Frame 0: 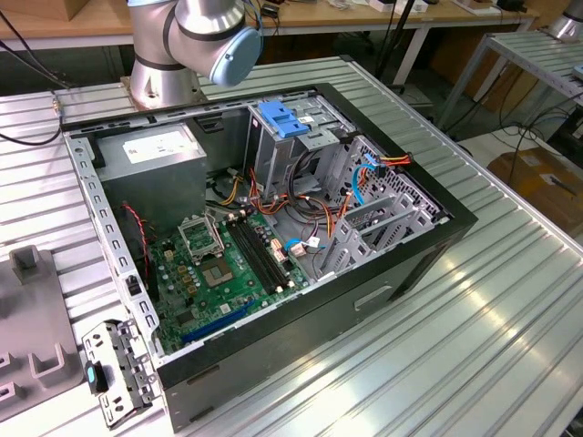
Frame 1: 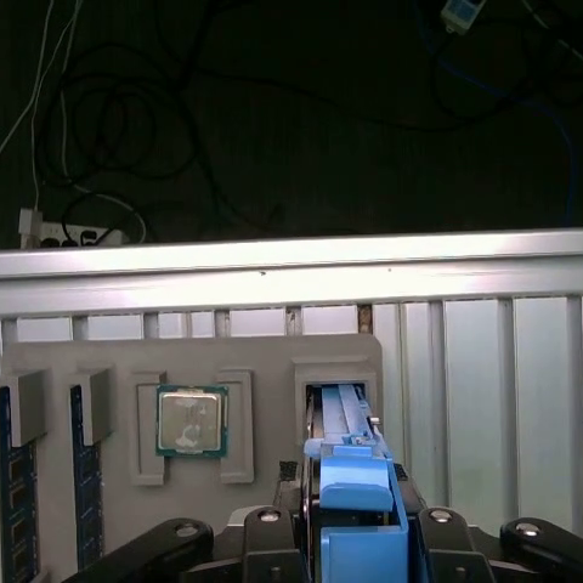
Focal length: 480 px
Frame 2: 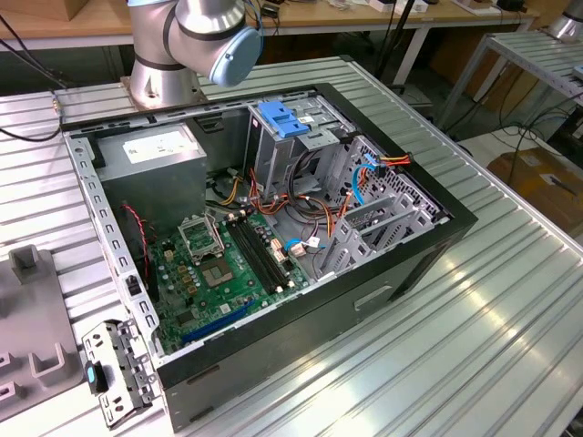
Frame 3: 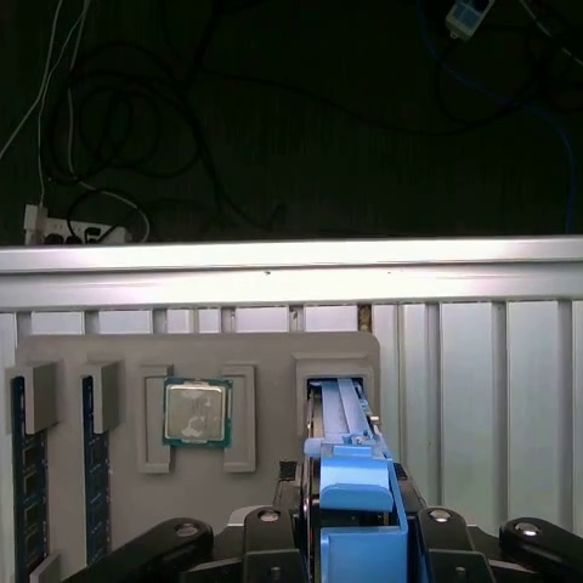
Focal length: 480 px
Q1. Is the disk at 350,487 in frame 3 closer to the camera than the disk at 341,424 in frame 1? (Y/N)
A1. Y.

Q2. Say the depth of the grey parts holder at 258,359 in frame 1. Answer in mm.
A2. 261

